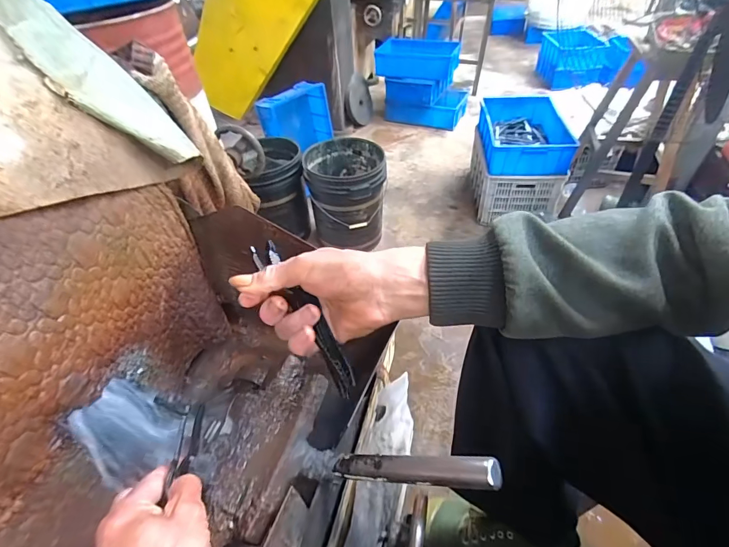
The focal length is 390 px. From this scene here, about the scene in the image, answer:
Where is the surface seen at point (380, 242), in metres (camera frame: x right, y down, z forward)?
(0.078, -0.154, 1.936)

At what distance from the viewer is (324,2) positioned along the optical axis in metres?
2.237

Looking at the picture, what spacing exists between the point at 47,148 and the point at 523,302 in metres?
0.446

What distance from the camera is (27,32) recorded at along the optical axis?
15.23 inches

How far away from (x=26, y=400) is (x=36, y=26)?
0.367m

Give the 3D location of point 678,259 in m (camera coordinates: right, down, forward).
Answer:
(0.220, -0.010, 0.274)

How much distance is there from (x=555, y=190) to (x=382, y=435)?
5.512ft

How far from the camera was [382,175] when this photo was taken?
5.352 ft

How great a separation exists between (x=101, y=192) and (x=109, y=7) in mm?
1779

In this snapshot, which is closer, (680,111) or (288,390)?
(288,390)

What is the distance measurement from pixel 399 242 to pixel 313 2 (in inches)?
55.57

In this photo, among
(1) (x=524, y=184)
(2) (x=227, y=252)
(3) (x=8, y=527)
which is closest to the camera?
(3) (x=8, y=527)

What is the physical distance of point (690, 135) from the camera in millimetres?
1517

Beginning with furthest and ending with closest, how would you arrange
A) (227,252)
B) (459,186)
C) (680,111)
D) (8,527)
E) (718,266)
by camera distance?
(459,186) > (680,111) > (227,252) > (8,527) > (718,266)

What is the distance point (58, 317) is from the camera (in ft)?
1.150

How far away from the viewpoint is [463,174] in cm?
241.1

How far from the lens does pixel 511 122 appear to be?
201.2 centimetres

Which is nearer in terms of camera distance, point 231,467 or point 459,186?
point 231,467

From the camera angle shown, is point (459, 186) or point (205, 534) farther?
point (459, 186)

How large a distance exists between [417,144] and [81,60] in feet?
8.338

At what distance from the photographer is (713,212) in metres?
0.265

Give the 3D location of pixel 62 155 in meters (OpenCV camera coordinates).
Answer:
(-0.289, -0.113, 0.373)

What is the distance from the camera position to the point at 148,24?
4.867ft
